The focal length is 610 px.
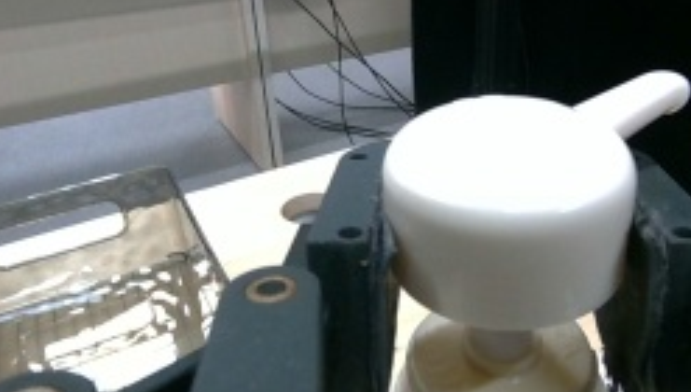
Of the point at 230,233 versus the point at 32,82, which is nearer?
the point at 230,233

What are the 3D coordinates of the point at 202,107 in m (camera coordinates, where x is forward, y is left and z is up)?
(2.461, 0.545, 0.348)

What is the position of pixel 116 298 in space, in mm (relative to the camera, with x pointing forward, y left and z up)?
(453, 154, -69)

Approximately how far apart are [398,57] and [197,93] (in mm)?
992

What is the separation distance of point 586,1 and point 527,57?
9.59 inches

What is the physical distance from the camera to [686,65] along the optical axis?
1.061 m

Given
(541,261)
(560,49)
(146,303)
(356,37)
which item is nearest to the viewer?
(541,261)

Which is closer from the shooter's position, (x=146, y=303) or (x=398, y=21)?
(x=146, y=303)

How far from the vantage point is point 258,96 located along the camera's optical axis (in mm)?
1771

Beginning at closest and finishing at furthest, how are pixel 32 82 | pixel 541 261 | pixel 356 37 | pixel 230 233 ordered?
pixel 541 261, pixel 230 233, pixel 32 82, pixel 356 37

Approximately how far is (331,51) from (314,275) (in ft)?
5.798

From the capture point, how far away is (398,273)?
0.089m

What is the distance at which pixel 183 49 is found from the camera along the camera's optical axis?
1647mm

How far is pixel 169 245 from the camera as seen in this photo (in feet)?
1.562

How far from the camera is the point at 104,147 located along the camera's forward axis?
7.261 ft

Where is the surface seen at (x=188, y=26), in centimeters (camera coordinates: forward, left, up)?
(162.4, 40.0, 44.1)

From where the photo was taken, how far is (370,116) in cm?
206.6

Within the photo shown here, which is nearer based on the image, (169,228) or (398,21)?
(169,228)

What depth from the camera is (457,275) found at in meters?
0.080

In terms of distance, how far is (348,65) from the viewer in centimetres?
193.9

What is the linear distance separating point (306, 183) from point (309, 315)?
0.500 meters

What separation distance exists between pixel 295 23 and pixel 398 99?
45.4cm

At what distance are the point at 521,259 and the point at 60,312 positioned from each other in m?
0.430
